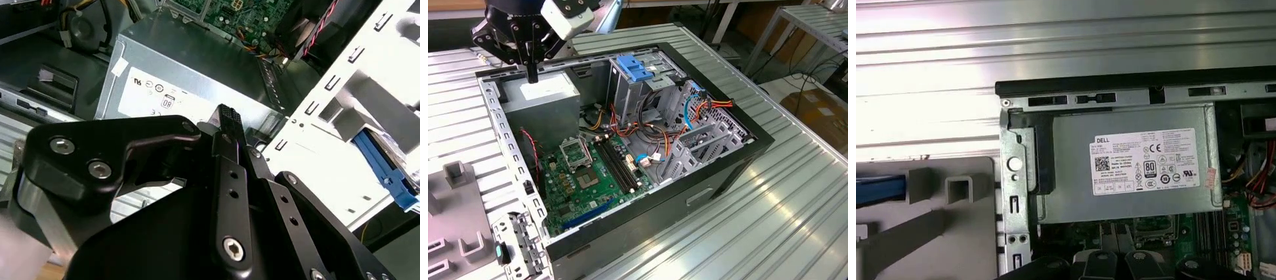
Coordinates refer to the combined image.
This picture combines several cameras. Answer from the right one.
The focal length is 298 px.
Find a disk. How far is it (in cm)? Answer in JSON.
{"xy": [879, 189], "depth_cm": 28.5}
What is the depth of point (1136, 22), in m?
0.38
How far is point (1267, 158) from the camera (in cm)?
31.7
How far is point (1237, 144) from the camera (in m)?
0.37
